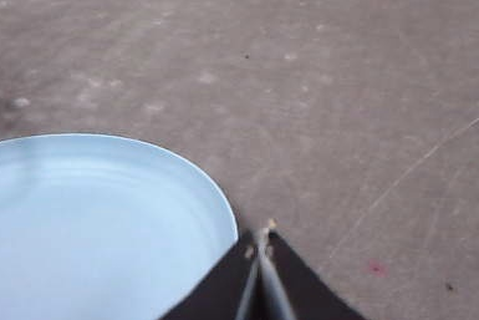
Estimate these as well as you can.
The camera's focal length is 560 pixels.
Query: Is the blue plate near column 26, row 249 to the gripper's left or to its right? Use a full sentence.
Result: To grasp the blue plate near column 26, row 249, the jaws have to slide left.
Query: Is the blue plate near column 26, row 249 beyond where the jaws end up after a 30 centimetres advance along their pointing direction? (Y/N)
Result: N
Query: how much up/down does the arm need to go, in the end effector's frame, to face the blue plate near column 26, row 249 straight on
[centimeters] Round it. Use a full sentence.
Result: The TCP, moving up or down in the tool frame to center on the blue plate near column 26, row 249, needs to go 9 centimetres down.
